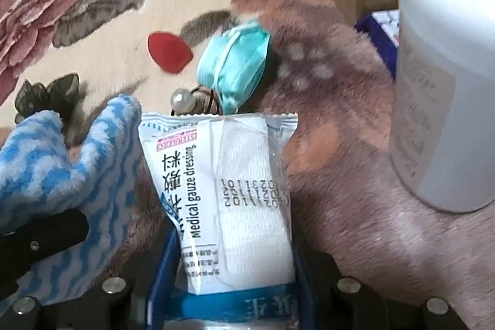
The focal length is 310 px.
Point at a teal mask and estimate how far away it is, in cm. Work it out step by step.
Position in the image: (236, 64)
Edge pixels: (206, 48), (260, 79)
Apparent size = √((260 - 206)² + (79 - 48)²) = 62 px
Actual size ≈ 4.9 cm
Distance = focal length · actual size / apparent size = 310 · 4.9 / 62 = 24.5 cm
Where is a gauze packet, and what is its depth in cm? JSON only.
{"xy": [226, 196], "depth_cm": 9.7}
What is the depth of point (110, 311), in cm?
6.5
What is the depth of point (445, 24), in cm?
8.4
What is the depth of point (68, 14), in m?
0.554
